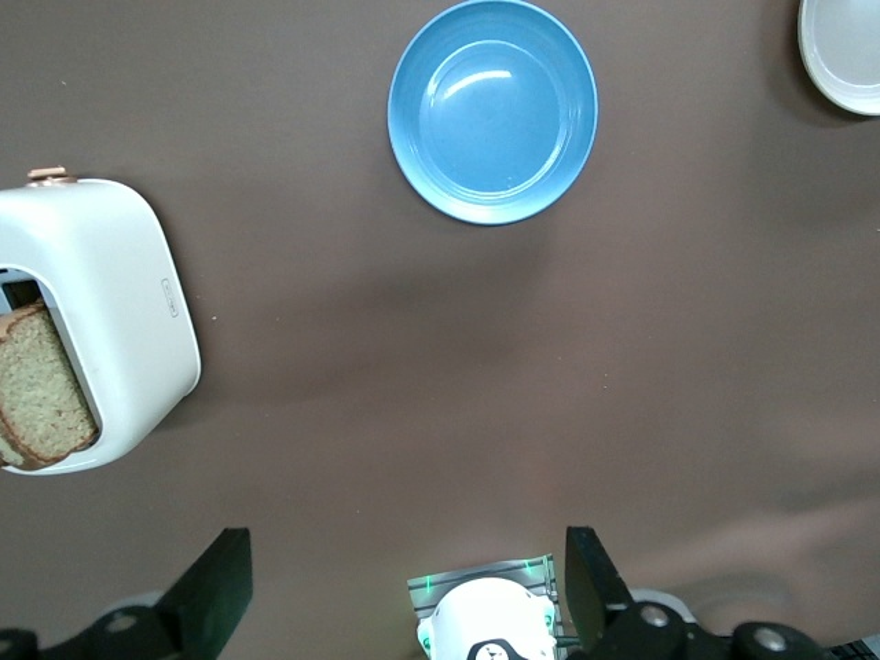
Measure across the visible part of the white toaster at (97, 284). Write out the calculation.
Physical span ~ 24.8 cm
Edge pixels: (94, 179), (104, 462)
Apparent span = sqrt((104 - 94)**2 + (462 - 179)**2) = 283 px
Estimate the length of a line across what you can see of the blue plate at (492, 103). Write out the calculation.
Physical span ~ 19.6 cm
Edge pixels: (388, 112), (597, 112)
Apparent span = 597 - 388 = 209 px
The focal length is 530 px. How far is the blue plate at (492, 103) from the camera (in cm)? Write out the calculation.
Depth = focal length * physical span / apparent span = 530 * 19.6 / 209 = 49.7 cm
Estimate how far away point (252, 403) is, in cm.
60.1
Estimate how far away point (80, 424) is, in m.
0.412
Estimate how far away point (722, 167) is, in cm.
55.3
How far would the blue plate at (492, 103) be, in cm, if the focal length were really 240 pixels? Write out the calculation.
Depth = focal length * physical span / apparent span = 240 * 19.6 / 209 = 22.5 cm
